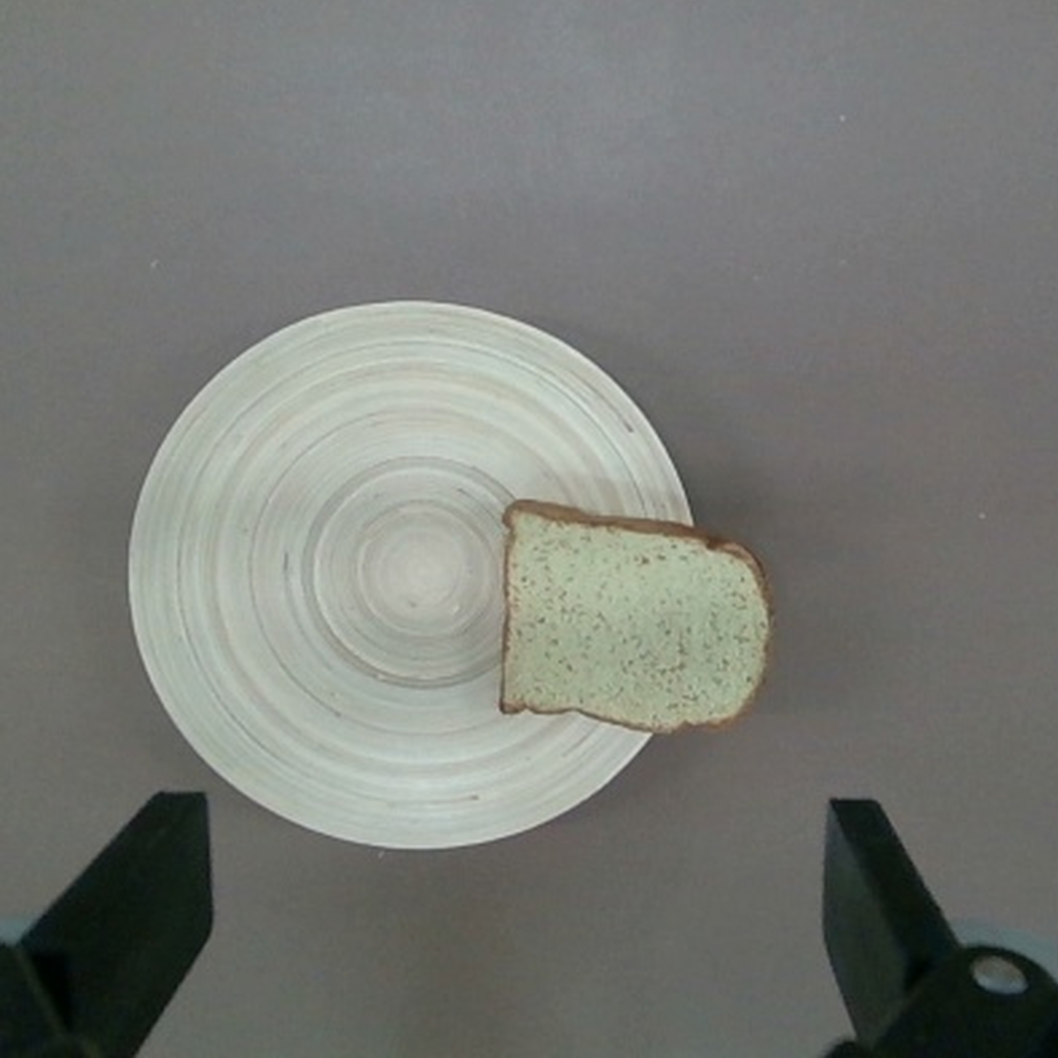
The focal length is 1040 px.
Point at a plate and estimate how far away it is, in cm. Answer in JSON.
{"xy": [315, 573], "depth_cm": 56.7}
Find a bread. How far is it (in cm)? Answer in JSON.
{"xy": [637, 627], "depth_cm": 53.7}
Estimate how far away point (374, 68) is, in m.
0.538
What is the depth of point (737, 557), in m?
0.520
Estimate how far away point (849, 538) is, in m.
0.588
